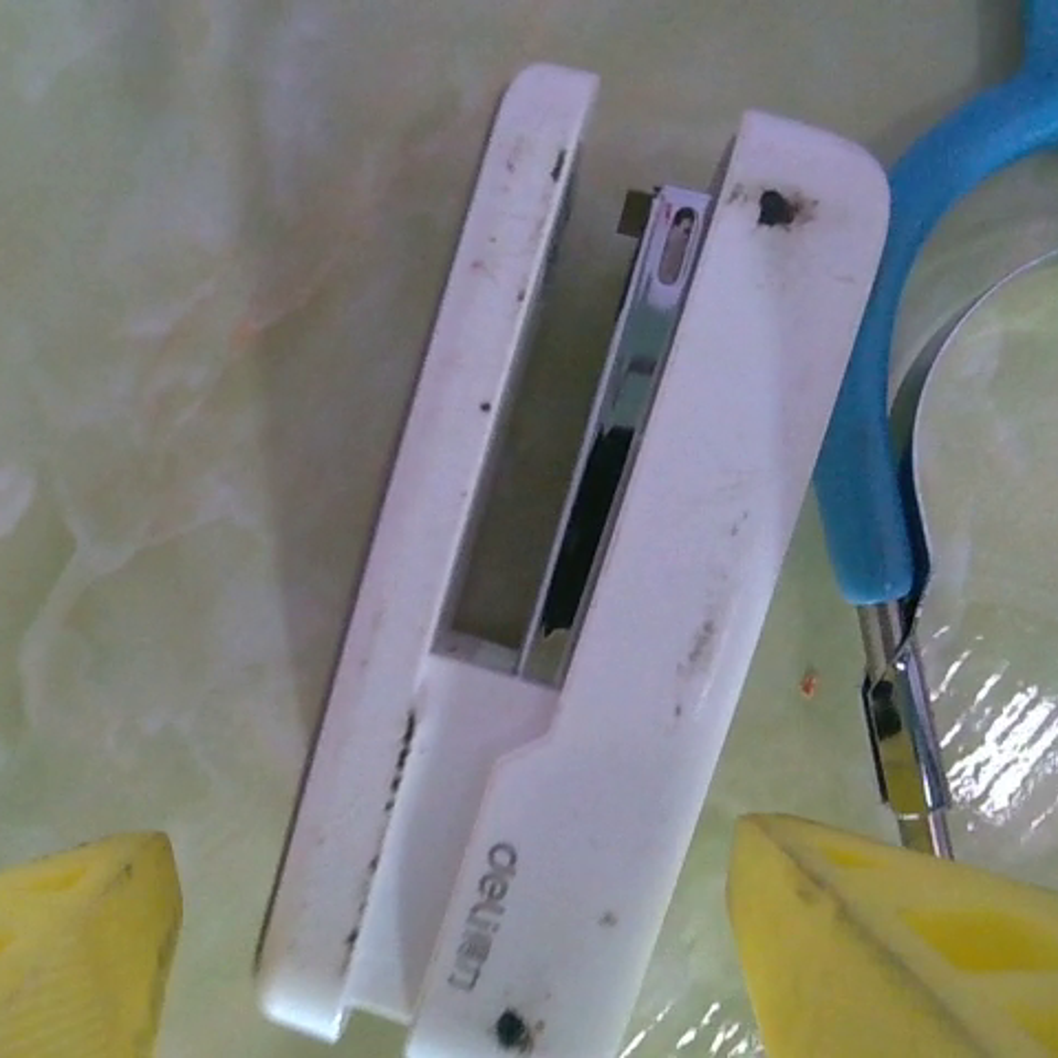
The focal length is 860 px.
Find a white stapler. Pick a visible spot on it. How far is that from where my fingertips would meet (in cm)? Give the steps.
Where the fingertips would meet: pixel (452, 866), depth ≈ 9.3 cm
White stapler: pixel (607, 640), depth ≈ 8.1 cm
Forward = object depth − fingertip depth = 8.1 − 9.3 = -1.2 cm
Right of the fingertips ≈ 1.4 cm
Down from the fingertips ≈ -2.6 cm
Straight-line distance = √(forward² + right² + down²) = √((-1.2)² + 1.4² + (-2.6)²) = 3.2 cm
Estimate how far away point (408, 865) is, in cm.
8.5
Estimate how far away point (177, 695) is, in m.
0.116
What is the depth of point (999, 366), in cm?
10.4
